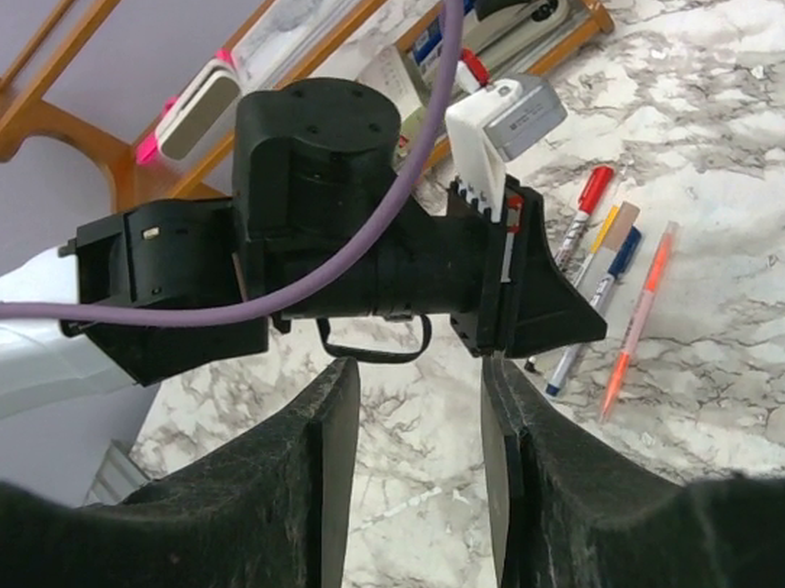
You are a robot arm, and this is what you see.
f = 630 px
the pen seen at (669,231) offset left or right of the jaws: right: 17 cm
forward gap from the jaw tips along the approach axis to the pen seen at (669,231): 25 cm
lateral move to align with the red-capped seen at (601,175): right: 13 cm
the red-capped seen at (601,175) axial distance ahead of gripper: 31 cm
